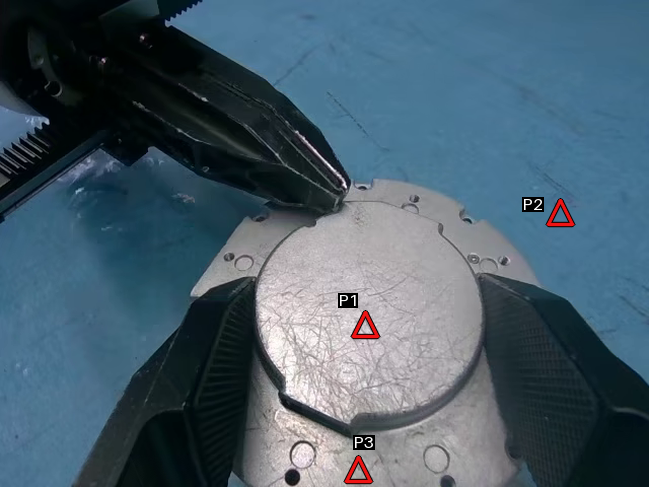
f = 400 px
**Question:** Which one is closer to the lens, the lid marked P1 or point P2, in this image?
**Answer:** The lid marked P1.

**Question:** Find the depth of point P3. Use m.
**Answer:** 0.075 meters.

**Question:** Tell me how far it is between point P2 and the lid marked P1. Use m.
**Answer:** 0.141 meters.

